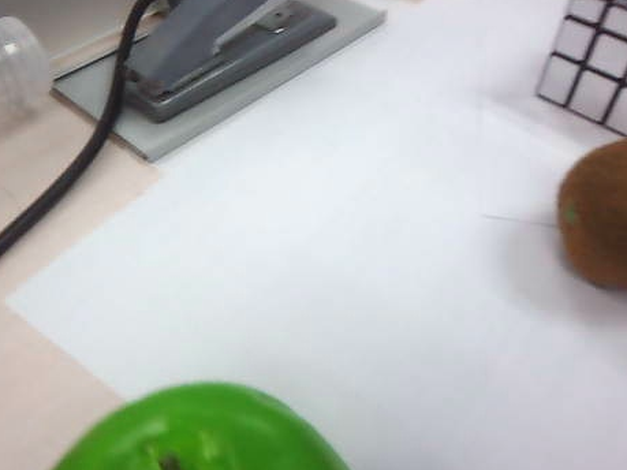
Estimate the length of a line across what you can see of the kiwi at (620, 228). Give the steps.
Real size ≈ 5.3 cm
Opposite edges: (620, 141), (620, 287)
Size in the image = 287 − 141 = 146 px
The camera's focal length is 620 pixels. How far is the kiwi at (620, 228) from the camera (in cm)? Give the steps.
Distance = focal length × real size / size in the image = 620 × 5.3 / 146 = 22.5 cm
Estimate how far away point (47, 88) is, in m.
0.320
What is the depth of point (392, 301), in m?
0.241
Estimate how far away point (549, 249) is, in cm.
25.5
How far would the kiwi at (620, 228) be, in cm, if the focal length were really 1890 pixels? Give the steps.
Distance = focal length × real size / size in the image = 1890 × 5.3 / 146 = 68.6 cm
